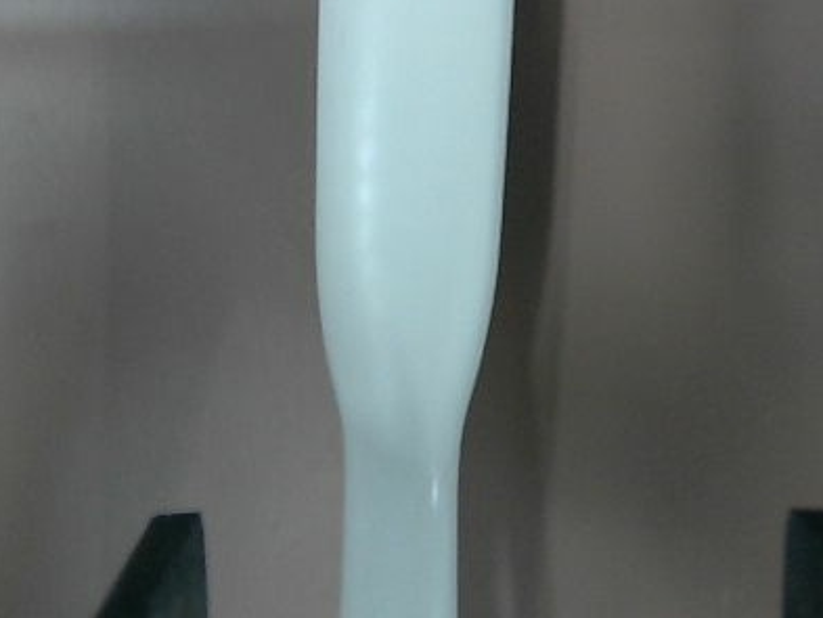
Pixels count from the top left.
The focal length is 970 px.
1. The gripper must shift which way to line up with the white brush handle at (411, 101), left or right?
Left.
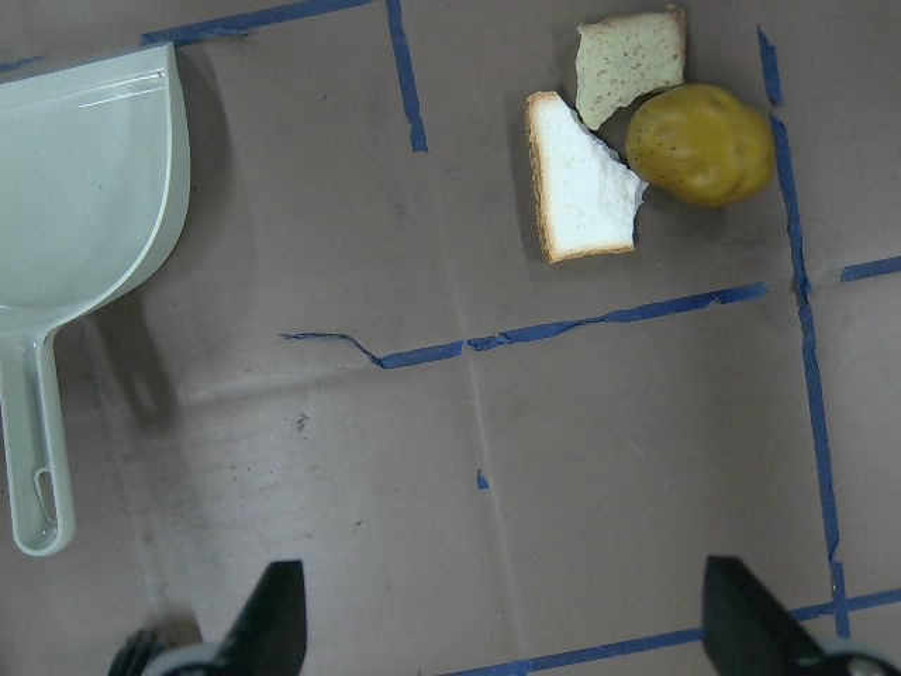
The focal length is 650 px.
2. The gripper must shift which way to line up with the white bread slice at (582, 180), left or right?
Right.
